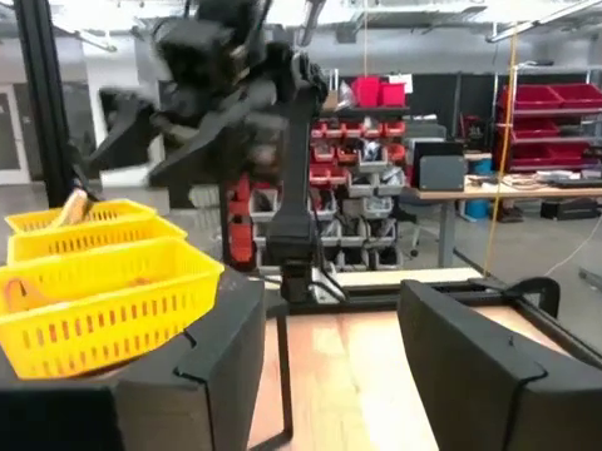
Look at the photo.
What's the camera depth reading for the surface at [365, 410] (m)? roughly 0.45m
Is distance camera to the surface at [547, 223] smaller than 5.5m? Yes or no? yes
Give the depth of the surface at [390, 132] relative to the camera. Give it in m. roughly 2.21m
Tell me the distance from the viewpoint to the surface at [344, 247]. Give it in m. roughly 2.35m
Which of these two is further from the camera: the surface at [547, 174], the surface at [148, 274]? the surface at [547, 174]
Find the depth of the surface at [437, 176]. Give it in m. roughly 2.19m
